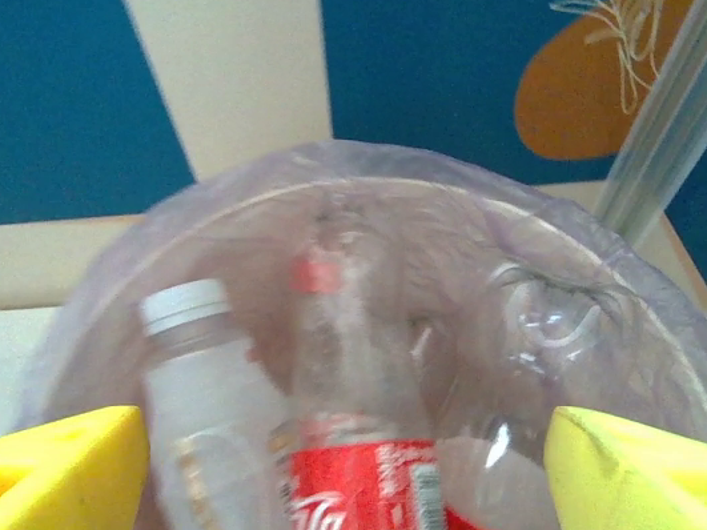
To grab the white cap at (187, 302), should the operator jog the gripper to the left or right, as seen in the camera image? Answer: left
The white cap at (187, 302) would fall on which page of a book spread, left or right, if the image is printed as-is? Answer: left
